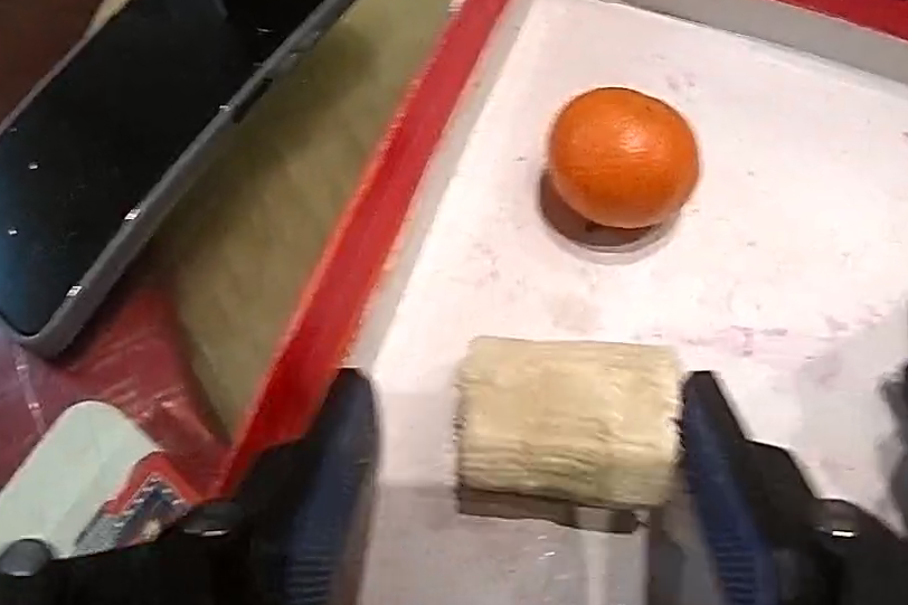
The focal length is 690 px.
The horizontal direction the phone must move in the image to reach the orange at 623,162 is right.
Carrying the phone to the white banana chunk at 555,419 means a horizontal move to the right in the frame.
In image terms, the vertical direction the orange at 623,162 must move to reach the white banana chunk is down.
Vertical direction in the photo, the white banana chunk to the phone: up.
